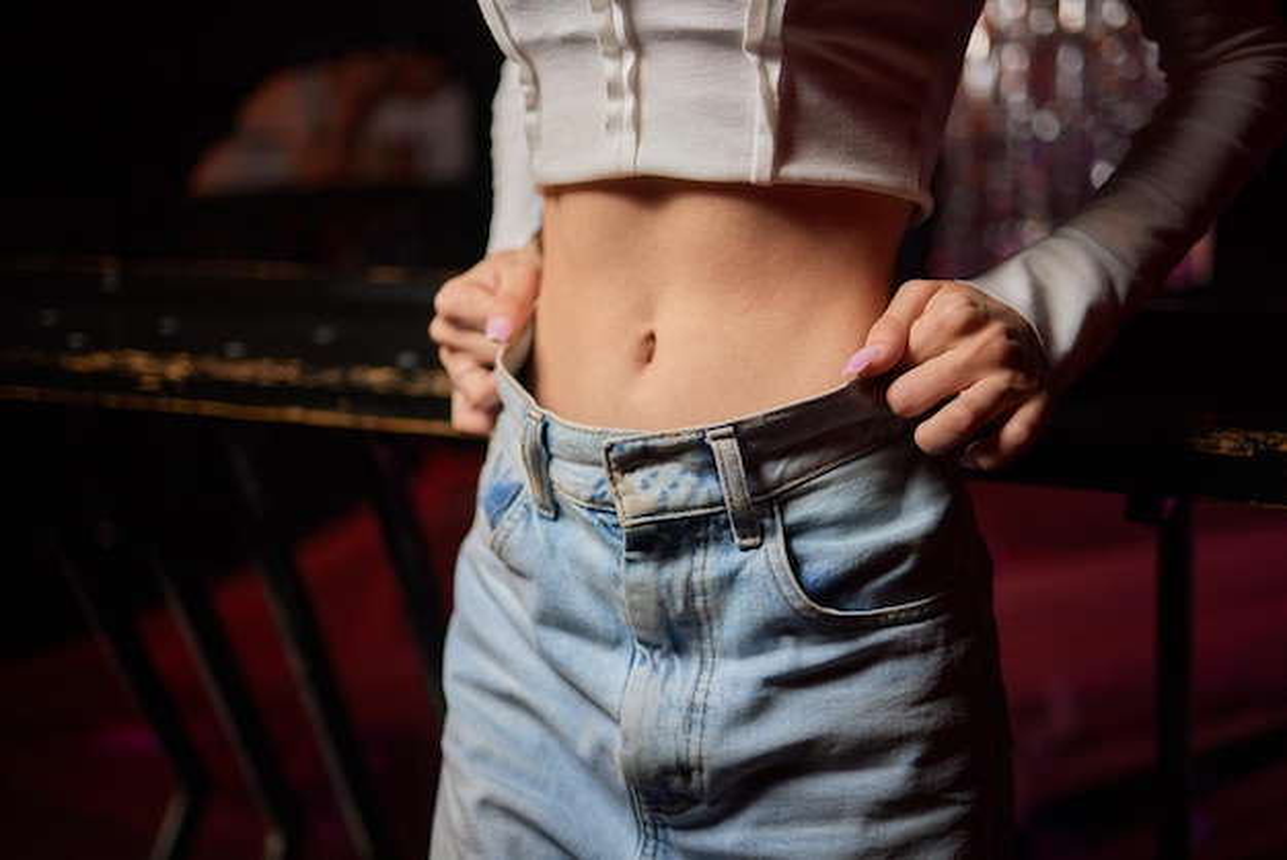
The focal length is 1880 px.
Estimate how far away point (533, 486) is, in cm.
123.2
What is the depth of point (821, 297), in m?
1.197
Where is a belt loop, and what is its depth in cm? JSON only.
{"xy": [734, 486], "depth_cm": 113.4}
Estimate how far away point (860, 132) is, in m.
1.176
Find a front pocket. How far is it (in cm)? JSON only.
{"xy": [872, 540], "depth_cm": 113.8}
